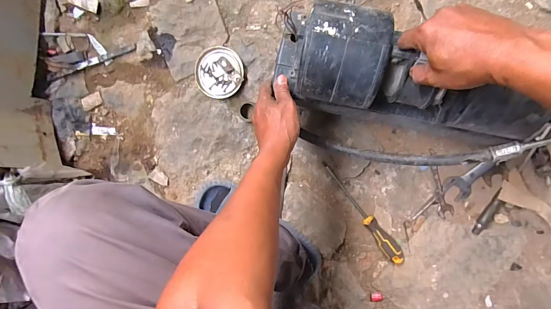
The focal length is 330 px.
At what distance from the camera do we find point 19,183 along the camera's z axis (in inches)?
24.84

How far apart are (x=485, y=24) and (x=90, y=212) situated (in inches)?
15.57

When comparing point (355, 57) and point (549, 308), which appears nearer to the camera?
point (355, 57)

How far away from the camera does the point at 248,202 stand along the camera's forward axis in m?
0.355

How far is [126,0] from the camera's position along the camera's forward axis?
2.377 feet

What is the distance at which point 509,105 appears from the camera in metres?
0.401

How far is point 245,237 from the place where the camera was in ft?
1.028

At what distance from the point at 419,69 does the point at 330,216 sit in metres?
0.401

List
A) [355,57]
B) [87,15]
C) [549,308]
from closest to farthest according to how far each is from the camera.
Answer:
[355,57]
[549,308]
[87,15]

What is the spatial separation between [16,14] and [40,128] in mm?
241

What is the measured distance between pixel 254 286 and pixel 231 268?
0.082 ft

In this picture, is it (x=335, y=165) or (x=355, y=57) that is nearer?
(x=355, y=57)

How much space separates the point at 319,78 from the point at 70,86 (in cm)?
62.3

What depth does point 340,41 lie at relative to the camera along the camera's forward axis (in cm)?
39.9

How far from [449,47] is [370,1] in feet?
1.325

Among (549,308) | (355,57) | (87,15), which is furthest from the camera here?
(87,15)

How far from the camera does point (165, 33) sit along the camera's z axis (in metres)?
0.716

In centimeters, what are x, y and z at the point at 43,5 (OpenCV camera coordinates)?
(-51.6, -33.1, 73.9)

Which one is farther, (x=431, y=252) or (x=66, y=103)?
(x=66, y=103)

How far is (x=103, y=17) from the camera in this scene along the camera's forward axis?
0.739 m

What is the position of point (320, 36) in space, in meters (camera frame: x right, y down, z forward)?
(0.054, -0.143, 0.402)

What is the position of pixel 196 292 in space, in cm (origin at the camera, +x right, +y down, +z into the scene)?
(-6.4, 11.1, 26.7)

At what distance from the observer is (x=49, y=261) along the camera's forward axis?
27.7cm
